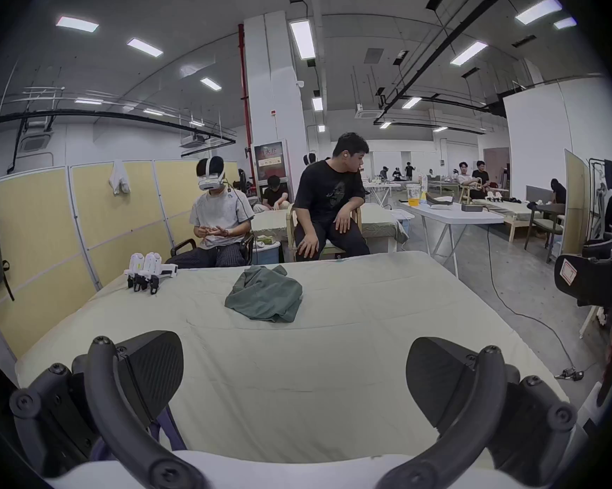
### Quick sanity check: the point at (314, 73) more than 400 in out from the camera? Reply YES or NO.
NO.

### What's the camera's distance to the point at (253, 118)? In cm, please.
~344.6 cm.

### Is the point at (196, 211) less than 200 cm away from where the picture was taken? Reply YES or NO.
YES.

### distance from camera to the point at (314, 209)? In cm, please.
~142.9 cm.

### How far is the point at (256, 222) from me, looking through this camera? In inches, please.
~88.2 in.

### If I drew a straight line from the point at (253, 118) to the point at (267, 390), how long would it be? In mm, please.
~4341 mm.

